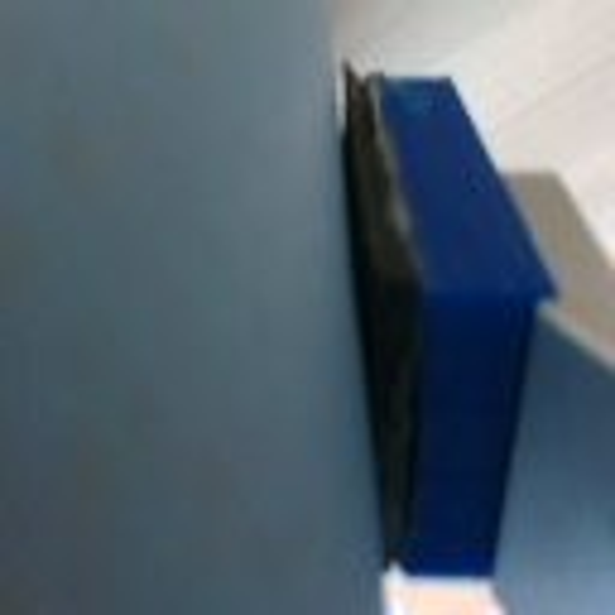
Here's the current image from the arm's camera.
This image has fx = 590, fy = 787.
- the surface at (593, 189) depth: 5 in
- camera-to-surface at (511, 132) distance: 5 in
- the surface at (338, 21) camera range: 5 in
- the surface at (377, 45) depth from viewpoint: 5 in
